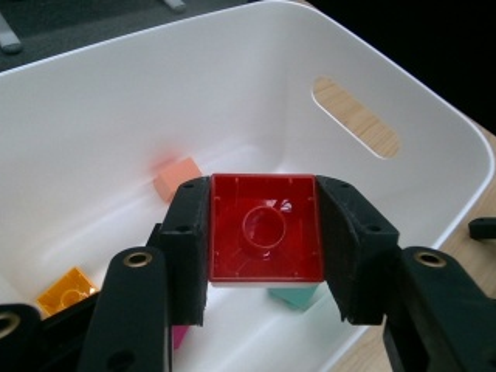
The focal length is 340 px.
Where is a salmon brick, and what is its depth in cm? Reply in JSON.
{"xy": [177, 174], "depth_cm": 27.5}
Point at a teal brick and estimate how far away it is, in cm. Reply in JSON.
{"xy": [296, 296], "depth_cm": 25.4}
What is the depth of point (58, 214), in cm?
24.2
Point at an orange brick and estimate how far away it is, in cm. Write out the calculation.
Pixel: (67, 289)
Edges: (38, 303), (89, 277)
Size in pixels = √((89 - 38)² + (303 - 277)²) = 57 px
True size ≈ 3.5 cm
Depth = focal length × true size / size in pixels = 340 × 3.5 / 57 = 20.9 cm
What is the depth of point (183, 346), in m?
0.233
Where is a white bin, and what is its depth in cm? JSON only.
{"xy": [399, 101], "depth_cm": 21.8}
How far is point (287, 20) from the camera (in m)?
0.242
